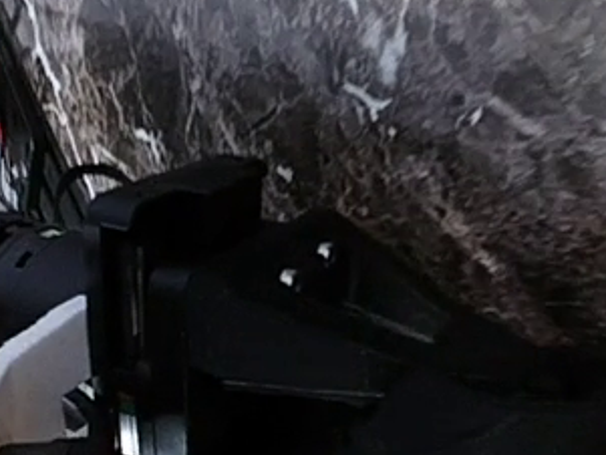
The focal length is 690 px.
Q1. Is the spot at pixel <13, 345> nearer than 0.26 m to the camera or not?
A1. yes

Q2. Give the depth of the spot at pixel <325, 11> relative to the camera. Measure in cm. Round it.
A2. 19 cm

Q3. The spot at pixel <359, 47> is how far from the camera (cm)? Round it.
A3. 19 cm

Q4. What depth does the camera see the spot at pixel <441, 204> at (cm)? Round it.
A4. 17 cm

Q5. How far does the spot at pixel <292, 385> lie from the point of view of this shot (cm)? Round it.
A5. 13 cm

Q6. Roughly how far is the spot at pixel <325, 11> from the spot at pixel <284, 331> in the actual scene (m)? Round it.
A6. 0.10 m

